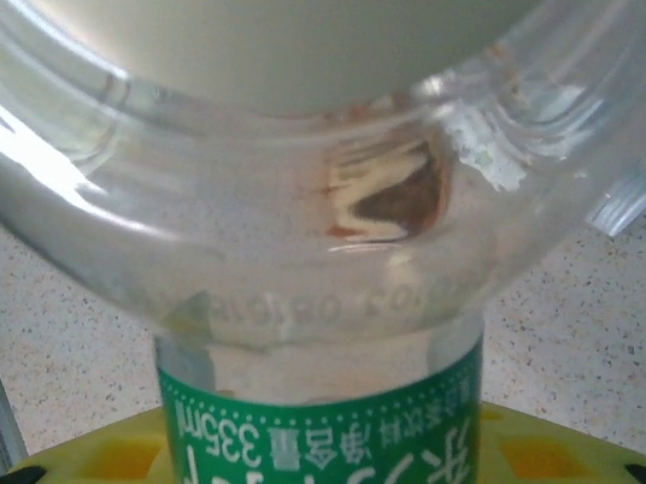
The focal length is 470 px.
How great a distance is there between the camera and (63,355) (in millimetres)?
364

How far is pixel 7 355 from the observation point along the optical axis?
0.378 meters

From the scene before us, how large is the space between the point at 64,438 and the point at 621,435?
35.6 centimetres

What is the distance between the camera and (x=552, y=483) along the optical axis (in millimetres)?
59

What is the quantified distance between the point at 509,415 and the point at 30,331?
16.15 inches

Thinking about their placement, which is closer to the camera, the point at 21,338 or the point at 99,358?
the point at 99,358

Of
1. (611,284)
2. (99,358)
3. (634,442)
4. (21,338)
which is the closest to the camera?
(634,442)

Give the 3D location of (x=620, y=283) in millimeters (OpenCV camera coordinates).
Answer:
(182, 25, 286)

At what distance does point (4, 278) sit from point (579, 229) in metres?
0.466

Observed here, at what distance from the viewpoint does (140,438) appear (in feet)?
0.238

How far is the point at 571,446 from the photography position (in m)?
0.068

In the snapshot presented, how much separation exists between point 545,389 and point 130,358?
0.282m

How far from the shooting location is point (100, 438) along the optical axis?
2.75 inches

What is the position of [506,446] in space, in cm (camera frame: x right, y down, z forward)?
(2.8, 3.1, 7.0)

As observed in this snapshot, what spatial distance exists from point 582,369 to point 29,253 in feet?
1.460

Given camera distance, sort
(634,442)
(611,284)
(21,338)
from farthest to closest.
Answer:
(21,338), (611,284), (634,442)

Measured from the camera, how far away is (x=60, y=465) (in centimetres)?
6.4

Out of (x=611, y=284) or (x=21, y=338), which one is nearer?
(x=611, y=284)

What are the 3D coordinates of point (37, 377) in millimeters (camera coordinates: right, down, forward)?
(-220, 105, 362)

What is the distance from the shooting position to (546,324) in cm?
28.6

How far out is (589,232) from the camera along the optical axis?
0.303 metres

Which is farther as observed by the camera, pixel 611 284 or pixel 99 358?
pixel 99 358

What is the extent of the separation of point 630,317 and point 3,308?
0.473 metres
